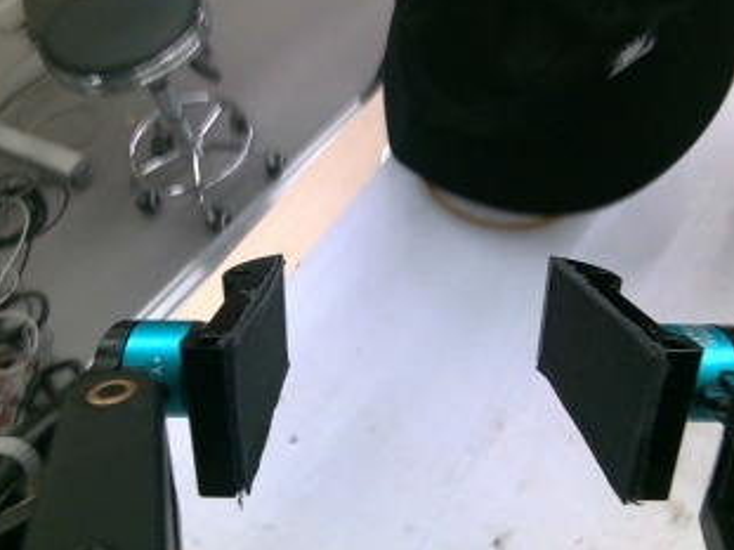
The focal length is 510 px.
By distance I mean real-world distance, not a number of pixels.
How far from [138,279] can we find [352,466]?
3.298 feet

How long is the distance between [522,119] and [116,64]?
794 millimetres

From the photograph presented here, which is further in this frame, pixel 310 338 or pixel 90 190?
pixel 90 190

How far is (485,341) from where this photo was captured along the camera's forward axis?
397mm

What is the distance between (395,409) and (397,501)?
63 mm

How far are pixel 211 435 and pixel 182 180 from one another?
4.378ft

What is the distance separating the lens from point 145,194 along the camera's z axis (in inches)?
48.23

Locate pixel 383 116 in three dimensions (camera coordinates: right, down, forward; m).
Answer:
(0.017, -0.163, 0.525)

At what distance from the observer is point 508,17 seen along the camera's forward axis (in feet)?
0.946

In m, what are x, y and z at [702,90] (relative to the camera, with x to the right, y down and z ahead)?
(0.211, -0.116, 0.319)

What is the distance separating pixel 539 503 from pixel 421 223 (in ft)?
0.785

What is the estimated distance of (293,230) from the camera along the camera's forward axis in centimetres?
46.9

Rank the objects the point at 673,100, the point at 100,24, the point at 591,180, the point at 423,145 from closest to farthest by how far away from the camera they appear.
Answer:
the point at 673,100, the point at 591,180, the point at 423,145, the point at 100,24

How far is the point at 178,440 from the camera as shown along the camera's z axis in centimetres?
38.6

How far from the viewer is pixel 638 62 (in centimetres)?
29.8

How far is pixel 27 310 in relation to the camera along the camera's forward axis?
120.1 centimetres

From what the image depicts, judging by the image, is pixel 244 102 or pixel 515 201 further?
pixel 244 102

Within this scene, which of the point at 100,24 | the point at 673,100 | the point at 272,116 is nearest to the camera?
the point at 673,100

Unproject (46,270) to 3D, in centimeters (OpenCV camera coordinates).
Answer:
(-79.5, -1.1, 125.2)

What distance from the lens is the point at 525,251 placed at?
431 millimetres

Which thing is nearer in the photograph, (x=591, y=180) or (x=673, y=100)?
(x=673, y=100)

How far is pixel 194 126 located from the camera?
4.443 ft

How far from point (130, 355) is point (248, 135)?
127.4cm
